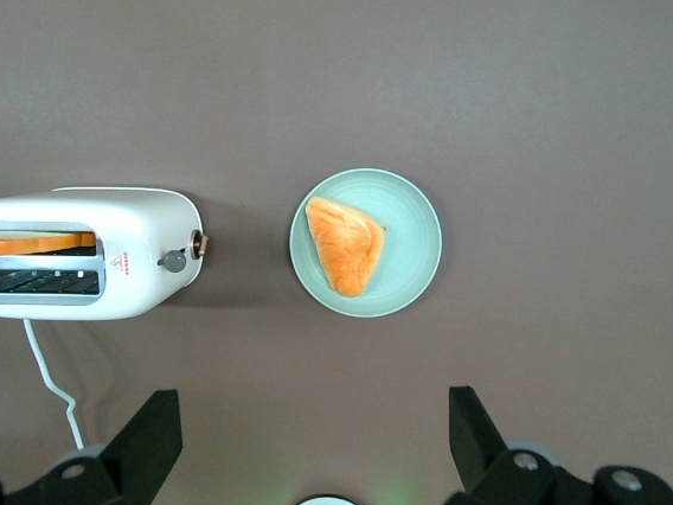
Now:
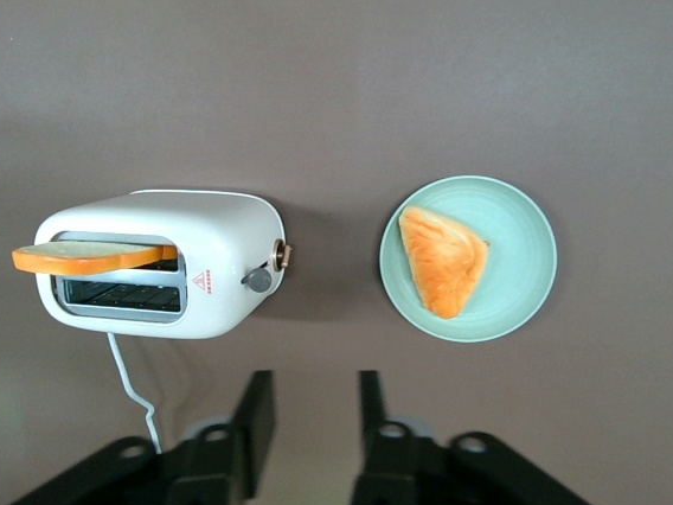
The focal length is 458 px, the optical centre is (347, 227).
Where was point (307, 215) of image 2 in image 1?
[223, 208]
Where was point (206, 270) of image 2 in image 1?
[124, 253]
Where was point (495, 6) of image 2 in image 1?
[382, 24]
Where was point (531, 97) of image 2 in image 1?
[415, 101]
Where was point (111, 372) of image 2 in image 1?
[30, 372]
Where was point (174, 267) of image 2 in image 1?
[93, 252]
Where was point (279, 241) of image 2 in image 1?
[196, 231]
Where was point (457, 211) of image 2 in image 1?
[357, 201]
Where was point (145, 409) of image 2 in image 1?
[65, 403]
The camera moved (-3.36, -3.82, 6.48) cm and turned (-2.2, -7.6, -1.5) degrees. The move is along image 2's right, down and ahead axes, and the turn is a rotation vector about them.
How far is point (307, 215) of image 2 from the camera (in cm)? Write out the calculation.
Same point in image 1: (223, 208)
Lens distortion: small
Corrected for the turn = (223, 208) rotated by (2.2, 7.6, 1.5) degrees = (287, 189)
Shift in y = 189 - 215 = -26 px
Pixels from centre = 189 - 227 = -38 px
Depth = (focal length * move down - pixels from centre * move ahead) / shift = (458 * (-3.82) - (-38) * 6.48) / (-26) = (-1749.56 - (-246.24)) / (-26) = -1503.32 / (-26) = 57.8 cm
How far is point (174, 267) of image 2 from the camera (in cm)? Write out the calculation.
Same point in image 1: (93, 252)
Lens distortion: small
Corrected for the turn = (93, 252) rotated by (2.2, 7.6, 1.5) degrees = (167, 228)
Shift in y = 228 - 267 = -39 px
Pixels from centre = 228 - 227 = 1 px
Depth = (focal length * move down - pixels from centre * move ahead) / shift = (458 * (-3.82) - 1 * 6.48) / (-39) = (-1749.56 - 6.48) / (-39) = -1756.04 / (-39) = 45.0 cm
